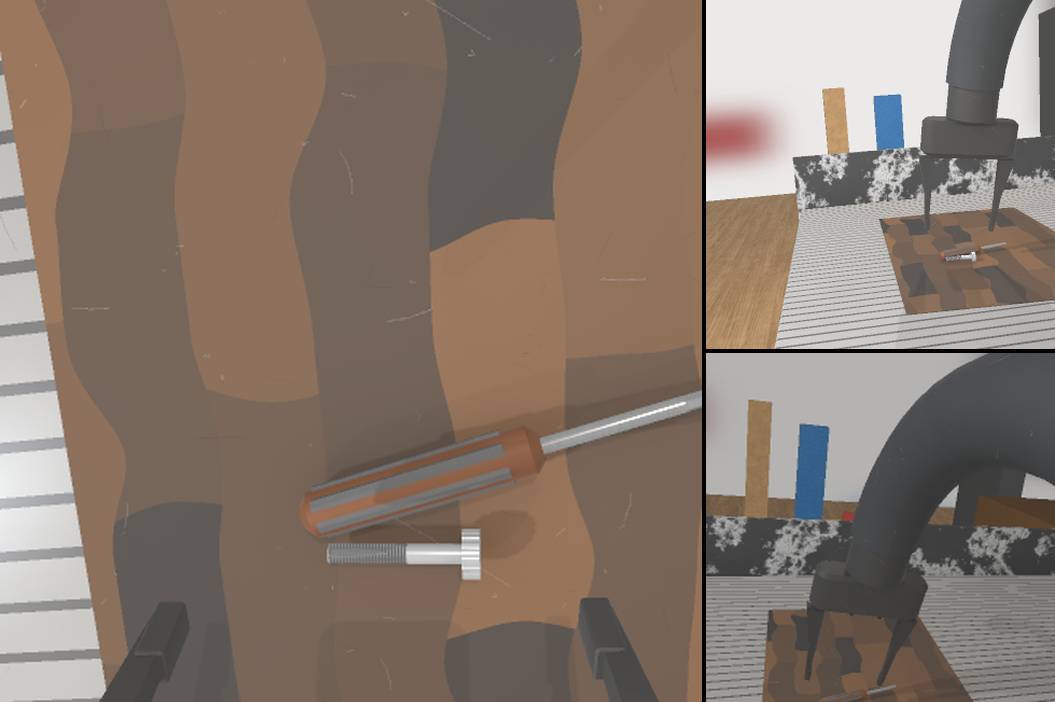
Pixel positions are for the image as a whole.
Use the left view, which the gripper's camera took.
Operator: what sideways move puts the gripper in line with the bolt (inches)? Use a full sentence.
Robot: Relative to the jaws, the side-to-side position of the bolt is 0.3 inches right.
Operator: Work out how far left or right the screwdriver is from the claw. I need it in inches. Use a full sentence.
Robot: Compared with the fingertips, the screwdriver sits off to the side by 0.8 inches right.
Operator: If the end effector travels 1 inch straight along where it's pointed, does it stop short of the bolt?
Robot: yes
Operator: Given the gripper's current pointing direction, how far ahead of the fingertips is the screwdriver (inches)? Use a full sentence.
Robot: The gripper's remaining advance to be level with the screwdriver is 1.5 inches.
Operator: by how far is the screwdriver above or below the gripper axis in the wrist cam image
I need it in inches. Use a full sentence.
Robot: In the gripper's frame, the screwdriver's up/down displacement from the approach line is 0.7 inches up.
